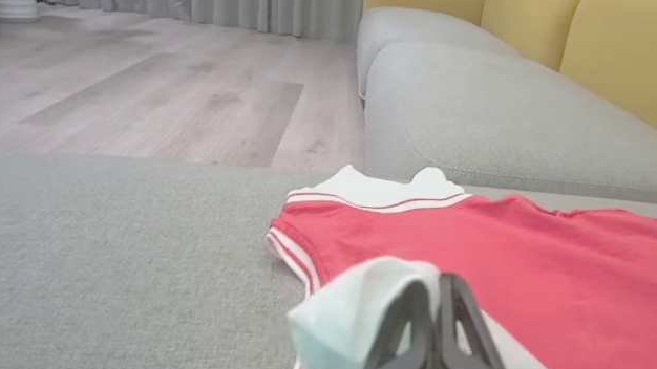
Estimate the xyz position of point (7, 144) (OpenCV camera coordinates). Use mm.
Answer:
(-832, -99, 1532)

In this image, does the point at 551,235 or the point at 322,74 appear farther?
the point at 322,74

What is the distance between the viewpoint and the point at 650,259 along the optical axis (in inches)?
13.39

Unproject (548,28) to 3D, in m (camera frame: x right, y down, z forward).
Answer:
(0.762, -0.550, 1.747)

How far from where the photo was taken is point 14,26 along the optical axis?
118.73 inches

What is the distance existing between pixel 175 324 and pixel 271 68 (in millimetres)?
2561

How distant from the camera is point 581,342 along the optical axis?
260 mm

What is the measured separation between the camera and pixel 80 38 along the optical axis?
9.652 ft

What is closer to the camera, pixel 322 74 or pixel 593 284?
pixel 593 284

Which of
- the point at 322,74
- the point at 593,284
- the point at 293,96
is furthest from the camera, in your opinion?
the point at 322,74

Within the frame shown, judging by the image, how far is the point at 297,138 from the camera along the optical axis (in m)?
1.774

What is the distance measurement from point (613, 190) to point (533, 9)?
149.5cm

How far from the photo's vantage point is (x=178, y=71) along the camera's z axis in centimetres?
247.9

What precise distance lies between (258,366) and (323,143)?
154.0 centimetres

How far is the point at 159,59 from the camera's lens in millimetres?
2675

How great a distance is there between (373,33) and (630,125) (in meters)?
1.343

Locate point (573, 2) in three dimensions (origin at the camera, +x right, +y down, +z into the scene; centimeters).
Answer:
(79.7, -60.3, 163.0)

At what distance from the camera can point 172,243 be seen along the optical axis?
0.356 meters

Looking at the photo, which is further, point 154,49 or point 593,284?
point 154,49

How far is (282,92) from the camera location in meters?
2.337

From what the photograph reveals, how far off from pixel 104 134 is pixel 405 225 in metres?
1.469

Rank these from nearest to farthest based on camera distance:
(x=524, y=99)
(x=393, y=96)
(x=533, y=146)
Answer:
(x=533, y=146) → (x=524, y=99) → (x=393, y=96)

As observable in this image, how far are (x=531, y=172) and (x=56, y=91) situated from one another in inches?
72.29
